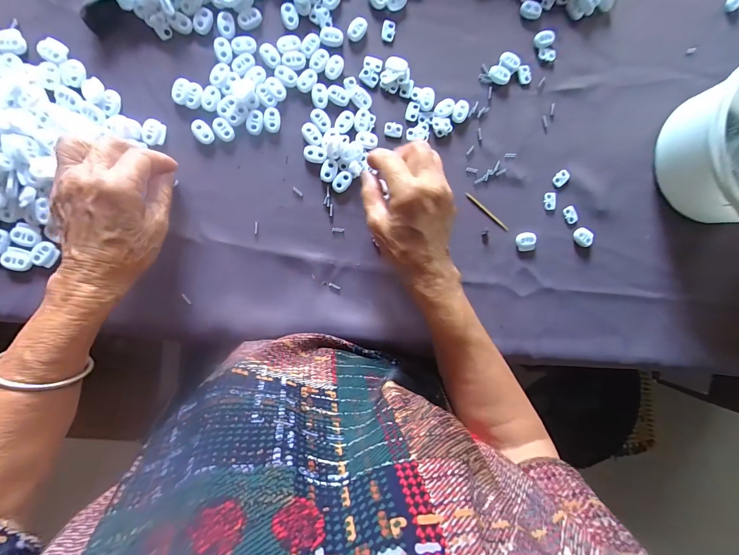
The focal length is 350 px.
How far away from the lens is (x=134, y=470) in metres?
0.21

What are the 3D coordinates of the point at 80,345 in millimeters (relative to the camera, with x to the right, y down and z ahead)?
(-212, 50, 254)

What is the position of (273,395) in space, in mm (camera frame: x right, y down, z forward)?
(-67, 83, 244)

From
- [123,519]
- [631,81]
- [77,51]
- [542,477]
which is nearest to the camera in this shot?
[123,519]

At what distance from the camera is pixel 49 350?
23.8 cm

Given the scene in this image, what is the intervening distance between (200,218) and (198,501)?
0.781ft

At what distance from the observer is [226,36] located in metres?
0.32

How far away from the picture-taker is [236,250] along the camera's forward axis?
33.3cm

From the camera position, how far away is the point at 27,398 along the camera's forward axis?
0.24 m

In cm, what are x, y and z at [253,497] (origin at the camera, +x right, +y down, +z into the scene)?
(-5.8, 11.0, 17.3)

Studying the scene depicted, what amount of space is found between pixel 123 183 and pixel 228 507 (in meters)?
0.23

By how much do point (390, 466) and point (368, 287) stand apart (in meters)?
0.18

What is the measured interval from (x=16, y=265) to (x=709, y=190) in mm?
646

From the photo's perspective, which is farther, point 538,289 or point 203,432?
point 538,289

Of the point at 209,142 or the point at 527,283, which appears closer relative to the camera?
the point at 209,142

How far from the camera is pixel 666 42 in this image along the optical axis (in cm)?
38.8

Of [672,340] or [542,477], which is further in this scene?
[672,340]

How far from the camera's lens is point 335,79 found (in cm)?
33.9

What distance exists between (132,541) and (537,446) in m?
0.28

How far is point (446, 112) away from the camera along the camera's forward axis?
14.02 inches

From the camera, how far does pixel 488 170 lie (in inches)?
14.51

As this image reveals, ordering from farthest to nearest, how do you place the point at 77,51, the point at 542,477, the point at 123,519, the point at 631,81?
the point at 631,81, the point at 77,51, the point at 542,477, the point at 123,519

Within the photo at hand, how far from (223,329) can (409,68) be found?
1.029 feet
